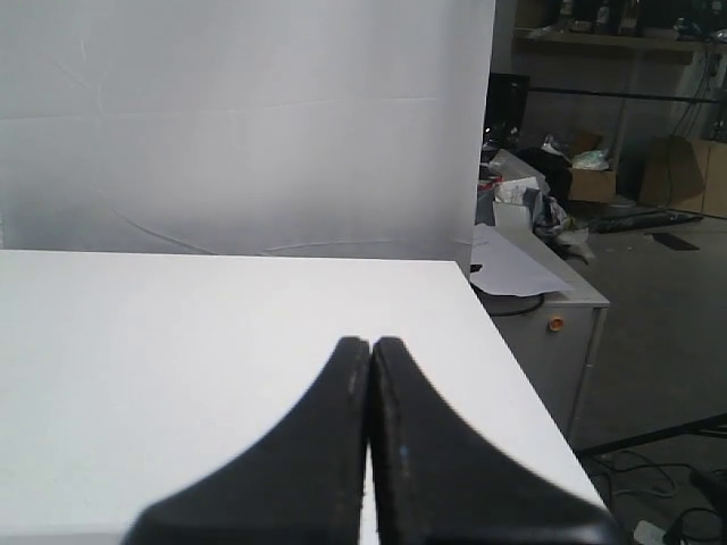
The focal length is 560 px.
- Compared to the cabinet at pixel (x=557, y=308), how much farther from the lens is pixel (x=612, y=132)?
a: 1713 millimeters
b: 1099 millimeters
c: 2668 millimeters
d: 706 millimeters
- c
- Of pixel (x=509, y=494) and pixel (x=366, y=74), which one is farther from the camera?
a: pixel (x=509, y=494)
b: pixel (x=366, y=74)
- b
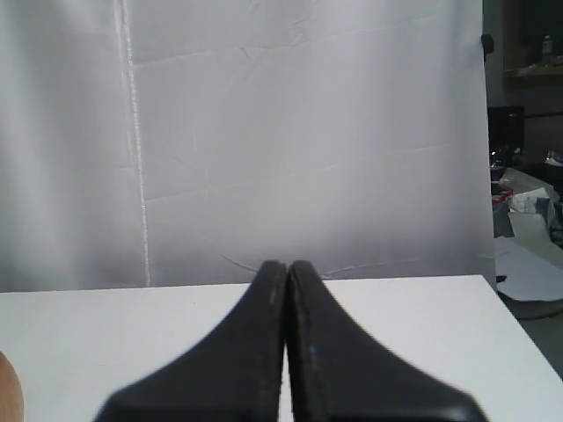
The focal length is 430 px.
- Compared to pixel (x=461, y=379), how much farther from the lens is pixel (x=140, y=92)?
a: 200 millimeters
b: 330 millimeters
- b
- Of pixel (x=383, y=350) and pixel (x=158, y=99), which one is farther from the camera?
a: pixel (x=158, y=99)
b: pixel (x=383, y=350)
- a
